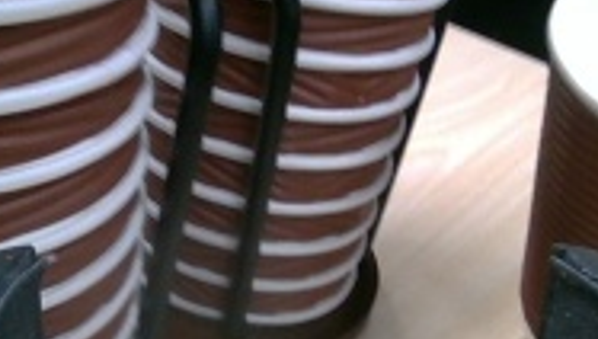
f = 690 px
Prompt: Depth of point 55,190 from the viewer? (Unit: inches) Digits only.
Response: 4.6

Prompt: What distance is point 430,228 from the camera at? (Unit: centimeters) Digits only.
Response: 30.7

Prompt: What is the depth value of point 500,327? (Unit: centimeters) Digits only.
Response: 25.9

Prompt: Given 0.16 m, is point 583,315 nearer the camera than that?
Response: yes

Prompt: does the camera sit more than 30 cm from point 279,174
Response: no

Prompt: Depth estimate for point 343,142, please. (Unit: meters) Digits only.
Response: 0.187

